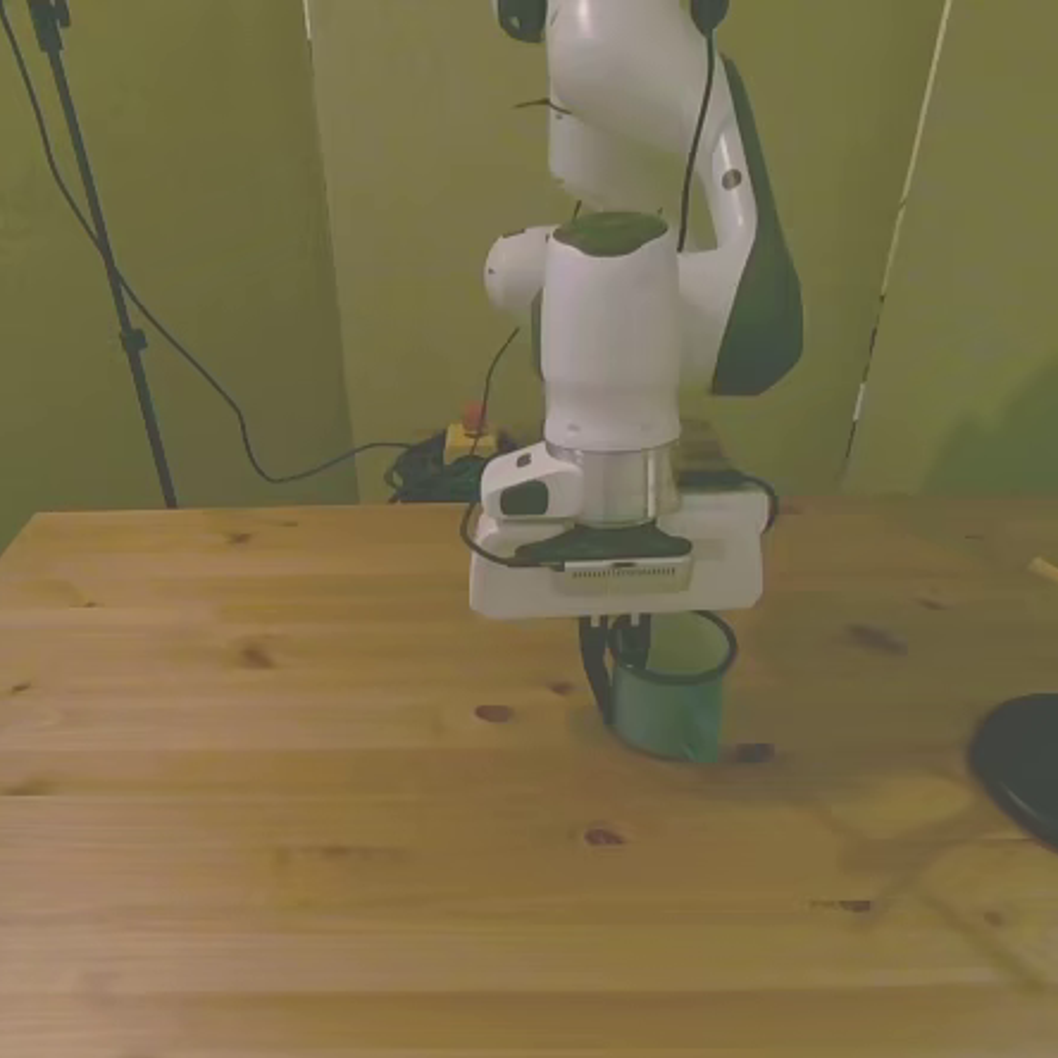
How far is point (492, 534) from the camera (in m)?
0.613
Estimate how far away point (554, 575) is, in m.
0.630
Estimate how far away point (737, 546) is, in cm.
61.1
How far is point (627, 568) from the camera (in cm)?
62.4
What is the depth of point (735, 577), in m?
0.621
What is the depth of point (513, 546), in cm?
62.7
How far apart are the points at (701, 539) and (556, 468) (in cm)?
11.2
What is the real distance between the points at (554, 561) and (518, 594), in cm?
3.5
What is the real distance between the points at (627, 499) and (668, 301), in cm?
11.9
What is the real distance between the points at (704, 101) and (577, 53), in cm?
9.9
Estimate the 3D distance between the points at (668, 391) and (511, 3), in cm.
45.8
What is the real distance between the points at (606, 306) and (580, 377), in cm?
4.4
